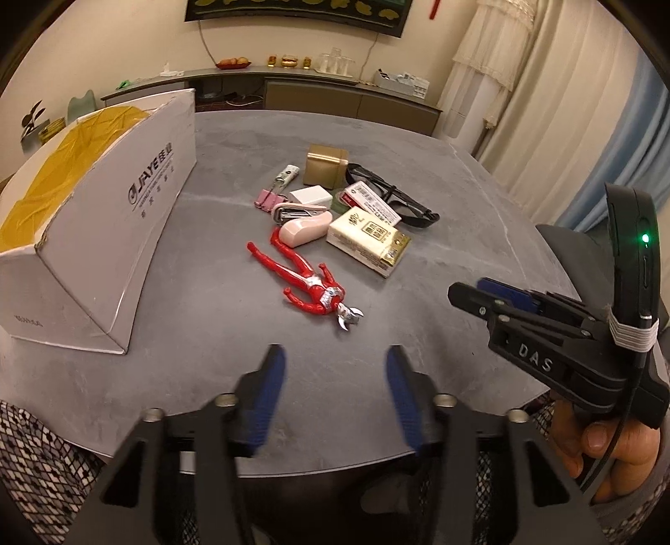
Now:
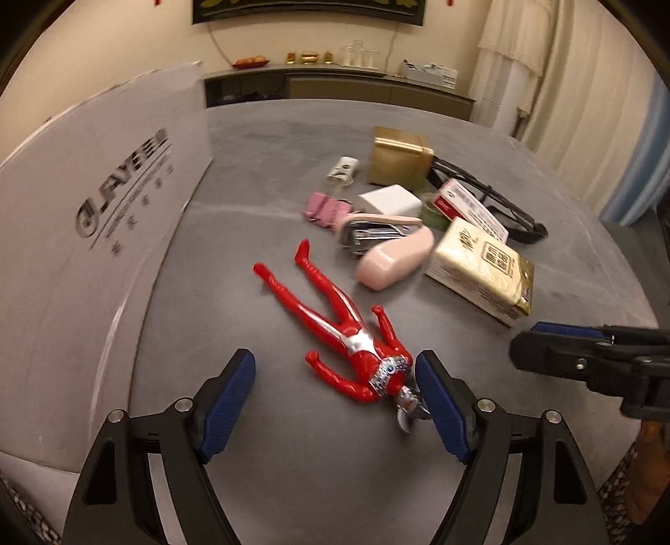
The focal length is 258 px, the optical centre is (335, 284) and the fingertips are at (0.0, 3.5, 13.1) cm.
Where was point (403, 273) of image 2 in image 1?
[308, 238]
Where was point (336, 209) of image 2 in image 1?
[274, 200]
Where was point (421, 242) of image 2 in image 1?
[322, 220]
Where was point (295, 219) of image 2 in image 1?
[250, 206]
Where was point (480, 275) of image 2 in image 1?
[357, 240]
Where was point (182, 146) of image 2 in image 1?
[179, 154]
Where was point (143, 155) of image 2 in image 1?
[159, 160]
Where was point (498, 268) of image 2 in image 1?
[372, 236]
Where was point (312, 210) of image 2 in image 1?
[260, 201]
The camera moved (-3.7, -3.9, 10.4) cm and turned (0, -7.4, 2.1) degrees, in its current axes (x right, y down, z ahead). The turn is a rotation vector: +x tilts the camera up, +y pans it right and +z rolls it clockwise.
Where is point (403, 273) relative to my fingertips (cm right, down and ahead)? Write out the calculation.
Same point in image 1: (308, 238)
Lens distortion: small
Without the rotation = (308, 238) rotated by (0, 7.4, -2.1) degrees = (340, 239)
Shift in x = 340 − 403 = -63 px
Pixels from centre = 340 − 335 = 5 px
Depth = (focal length × move right − pixels from centre × move ahead) ÷ shift = (258 × (-3.7) − 5 × 10.4) ÷ (-63) = (-954.6 − 52) ÷ (-63) = -1006.6 ÷ (-63) = 16.0 cm
Right of the camera = (x − centre x) × depth ÷ focal length = (403 − 335) × 16.0 ÷ 258 = 4.2 cm
Down from the camera = (y − centre y) × depth ÷ focal length = (273 − 284) × 16.0 ÷ 258 = -0.7 cm
Offset = (right, down, depth) − fingertips = (4.2, -0.7, 16.0) − (0.0, 3.5, 13.1) = (4.2, -4.2, 2.9) cm
Between the fingers? no
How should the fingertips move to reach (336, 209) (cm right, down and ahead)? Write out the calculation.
Same point in image 1: (274, 200)
Lens distortion: too large to triangulate
Depth ≈ 18.4 cm
Right of the camera ≈ 0.1 cm
Down from the camera ≈ -5.5 cm
Offset = (right, down, depth) − fingertips = (0.1, -5.5, 18.4) − (0.0, 3.5, 13.1) = (0.1, -9.0, 5.3) cm
Between the fingers? no
